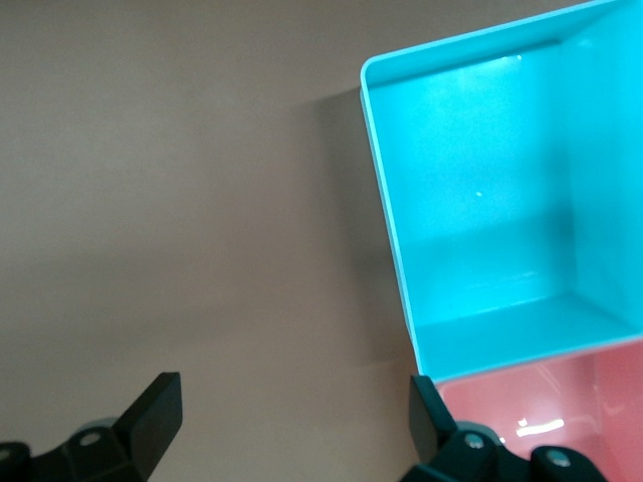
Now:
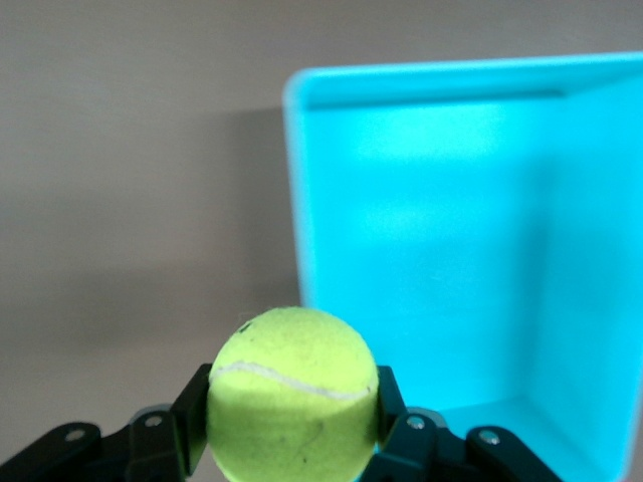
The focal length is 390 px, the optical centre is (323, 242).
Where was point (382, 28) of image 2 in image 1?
[409, 20]
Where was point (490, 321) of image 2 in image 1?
[530, 230]
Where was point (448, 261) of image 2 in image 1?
[486, 185]
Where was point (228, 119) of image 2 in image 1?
[311, 104]
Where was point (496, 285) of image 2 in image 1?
[530, 200]
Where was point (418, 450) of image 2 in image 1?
on the gripper
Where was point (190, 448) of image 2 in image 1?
on the gripper
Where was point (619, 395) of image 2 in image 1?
[640, 266]
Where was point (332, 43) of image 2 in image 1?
[375, 38]
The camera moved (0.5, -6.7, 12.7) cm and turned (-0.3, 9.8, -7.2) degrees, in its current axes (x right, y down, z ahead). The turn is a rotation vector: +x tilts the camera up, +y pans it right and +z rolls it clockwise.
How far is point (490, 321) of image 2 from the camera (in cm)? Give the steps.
Same point in image 1: (530, 230)
Lens distortion: small
Without the rotation = (530, 230) rotated by (0.3, -9.8, 7.2) degrees = (451, 249)
Parallax in y = 249 - 321 = -72 px
Pixels from centre = 249 - 242 = 7 px
Depth = (focal length × move down - pixels from centre × move ahead) / parallax = (390 × (-6.7) - 7 × 12.7) / (-72) = (-2613 - 88.9) / (-72) = -2701.9 / (-72) = 37.5 cm
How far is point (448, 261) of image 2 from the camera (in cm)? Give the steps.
Same point in image 1: (486, 185)
Lens distortion: small
Without the rotation = (486, 185) rotated by (0.3, -9.8, 7.2) degrees = (418, 202)
Parallax in y = 202 - 261 = -59 px
Pixels from centre = 202 - 242 = -40 px
Depth = (focal length × move down - pixels from centre × move ahead) / parallax = (390 × (-6.7) - (-40) × 12.7) / (-59) = (-2613 - (-508)) / (-59) = -2105 / (-59) = 35.7 cm
